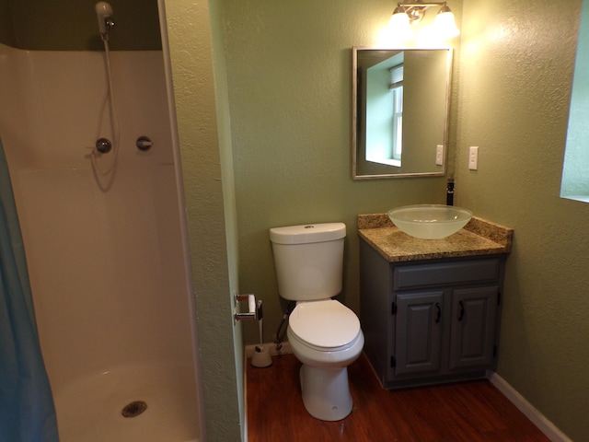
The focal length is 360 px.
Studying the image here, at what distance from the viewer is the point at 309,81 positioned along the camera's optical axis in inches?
76.6

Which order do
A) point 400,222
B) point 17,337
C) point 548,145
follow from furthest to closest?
1. point 400,222
2. point 548,145
3. point 17,337

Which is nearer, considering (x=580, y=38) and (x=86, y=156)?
(x=580, y=38)

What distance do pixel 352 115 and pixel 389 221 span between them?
665mm

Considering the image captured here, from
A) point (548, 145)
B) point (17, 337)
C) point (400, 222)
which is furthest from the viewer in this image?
point (400, 222)

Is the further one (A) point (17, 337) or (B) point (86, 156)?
(B) point (86, 156)

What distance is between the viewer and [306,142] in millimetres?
2012

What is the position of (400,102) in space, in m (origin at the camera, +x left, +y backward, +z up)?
(-0.61, -2.04, 0.68)

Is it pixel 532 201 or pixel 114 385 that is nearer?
pixel 532 201

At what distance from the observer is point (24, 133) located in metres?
1.72

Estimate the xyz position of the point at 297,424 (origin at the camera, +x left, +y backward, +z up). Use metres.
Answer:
(-0.02, -1.69, -0.97)

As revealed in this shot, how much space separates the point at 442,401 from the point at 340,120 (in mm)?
1572

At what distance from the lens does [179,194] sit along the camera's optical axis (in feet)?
3.64

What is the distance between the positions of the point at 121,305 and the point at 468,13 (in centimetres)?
245

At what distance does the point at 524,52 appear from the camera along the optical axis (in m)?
1.54

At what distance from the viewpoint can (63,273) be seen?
72.5 inches

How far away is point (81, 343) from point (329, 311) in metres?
1.34

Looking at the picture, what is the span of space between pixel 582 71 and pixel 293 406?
1911 mm

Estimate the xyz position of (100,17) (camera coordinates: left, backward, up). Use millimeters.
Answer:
(863, -1585, 908)

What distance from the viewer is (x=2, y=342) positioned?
1103 mm

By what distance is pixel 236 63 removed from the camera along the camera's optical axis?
6.11ft

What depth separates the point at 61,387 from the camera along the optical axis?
1828 millimetres

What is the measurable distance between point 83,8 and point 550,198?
7.51 feet
